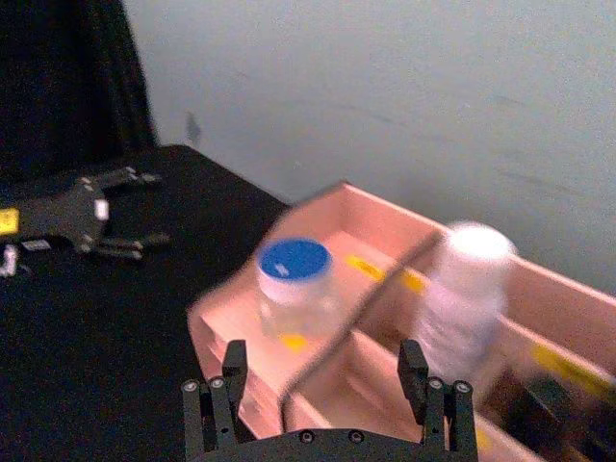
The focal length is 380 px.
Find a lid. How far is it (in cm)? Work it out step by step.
Pixel: (295, 264)
Edge pixels: (258, 270), (330, 270)
Size in the image = 330 - 258 = 72 px
Actual size ≈ 4.7 cm
Depth = focal length * actual size / size in the image = 380 * 4.7 / 72 = 24.8 cm
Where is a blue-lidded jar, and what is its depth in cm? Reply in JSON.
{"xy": [298, 300], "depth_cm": 24.9}
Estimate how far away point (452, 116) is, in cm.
35.4
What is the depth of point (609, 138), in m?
0.269
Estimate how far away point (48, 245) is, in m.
0.333
